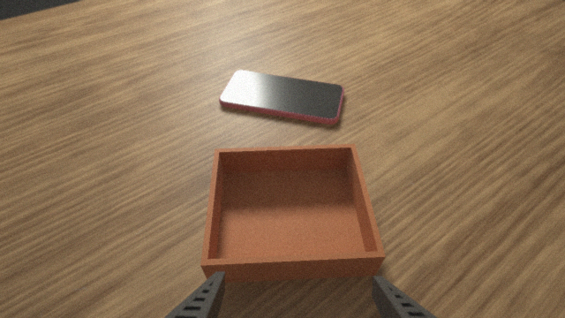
How much farther the phone at (x=283, y=96) is than the point at (x=150, y=197) from the camera: 85 mm.
How much farther the point at (x=539, y=112) is than the tray at (x=290, y=215) from the camera: 94 mm.
The camera is separated from the point at (x=70, y=208) by 293 mm.
Checking the point at (x=450, y=211) against the point at (x=246, y=42), the farther from the camera turns out to be the point at (x=246, y=42).
By my estimate, the point at (x=217, y=193) is 276 mm from the camera.
